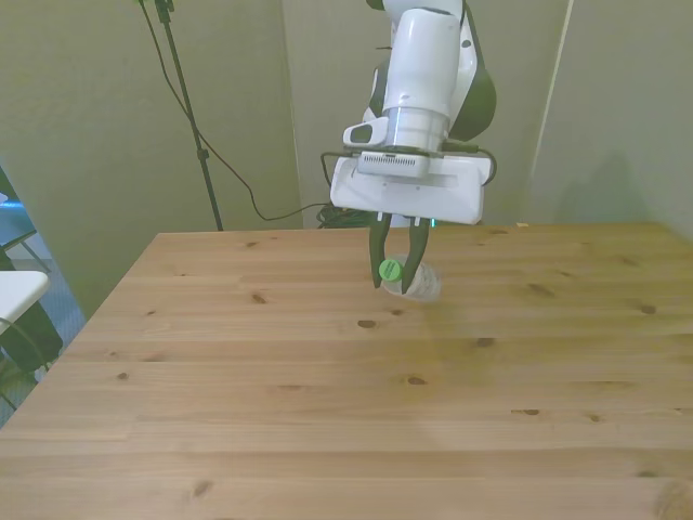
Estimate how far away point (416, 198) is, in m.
0.53
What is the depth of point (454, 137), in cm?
62.6
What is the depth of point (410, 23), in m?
0.51
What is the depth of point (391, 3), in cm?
70.1
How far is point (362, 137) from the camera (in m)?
0.55
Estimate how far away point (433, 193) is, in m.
0.52
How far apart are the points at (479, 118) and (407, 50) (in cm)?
15.3
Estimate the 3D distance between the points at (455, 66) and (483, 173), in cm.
13.5
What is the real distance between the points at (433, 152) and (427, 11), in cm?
16.6
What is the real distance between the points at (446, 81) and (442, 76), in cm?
0.9
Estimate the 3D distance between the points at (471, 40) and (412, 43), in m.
0.20
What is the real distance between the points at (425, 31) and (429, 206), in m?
0.20
